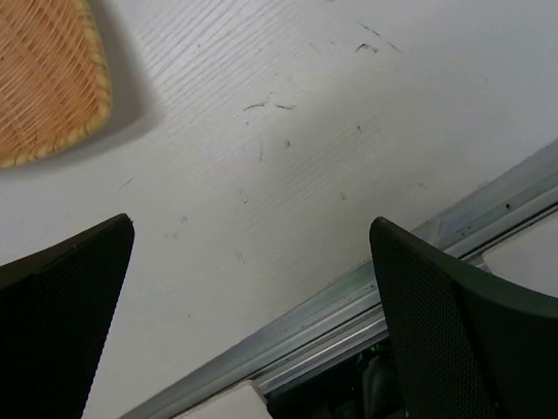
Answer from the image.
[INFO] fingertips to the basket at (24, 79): 24 centimetres
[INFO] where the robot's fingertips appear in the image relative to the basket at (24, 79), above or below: below
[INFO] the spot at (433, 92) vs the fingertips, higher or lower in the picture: higher
